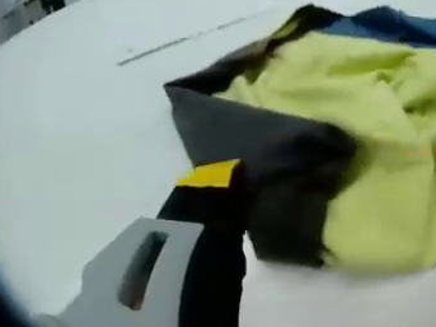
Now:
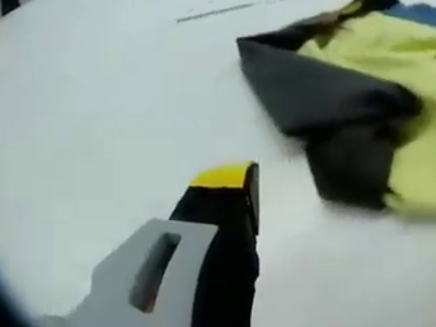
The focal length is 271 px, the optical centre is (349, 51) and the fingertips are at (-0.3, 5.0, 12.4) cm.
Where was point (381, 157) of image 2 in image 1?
[313, 212]
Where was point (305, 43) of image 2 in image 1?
[234, 81]
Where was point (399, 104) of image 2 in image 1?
[331, 148]
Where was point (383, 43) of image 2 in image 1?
[319, 67]
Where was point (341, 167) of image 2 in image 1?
[275, 221]
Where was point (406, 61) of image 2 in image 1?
[340, 91]
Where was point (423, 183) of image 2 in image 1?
[364, 236]
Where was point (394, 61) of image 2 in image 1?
[328, 92]
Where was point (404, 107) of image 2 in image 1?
[337, 150]
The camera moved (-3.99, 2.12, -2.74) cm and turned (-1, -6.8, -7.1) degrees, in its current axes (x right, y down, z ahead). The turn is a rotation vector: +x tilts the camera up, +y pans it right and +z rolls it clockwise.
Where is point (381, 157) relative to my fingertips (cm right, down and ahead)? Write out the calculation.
Match in image 1: (313, 212)
Lens distortion: too large to triangulate
Estimated depth ≈ 17.4 cm
Right of the camera ≈ 2.2 cm
Down from the camera ≈ 7.2 cm
Offset = (right, down, depth) − fingertips = (2.2, 7.2, 17.4) − (-0.3, 5.0, 12.4) = (2.5, 2.2, 5.0) cm
If I closed now, would that point be between the fingertips? no
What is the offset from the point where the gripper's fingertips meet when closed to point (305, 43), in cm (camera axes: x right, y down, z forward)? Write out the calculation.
Match in image 1: (234, 81)
Lens distortion: too large to triangulate
Estimated depth ≈ 31.4 cm
Right of the camera = (x − centre x) × depth ÷ focal length = (305 − 349) × 31.4 ÷ 271 = -5.1 cm
Down from the camera = (y − centre y) × depth ÷ focal length = (43 − 51) × 31.4 ÷ 271 = -0.9 cm
Offset = (right, down, depth) − fingertips = (-5.1, -0.9, 31.4) − (-0.3, 5.0, 12.4) = (-4.8, -5.9, 19.0) cm
If I closed now, would that point be between the fingertips? no
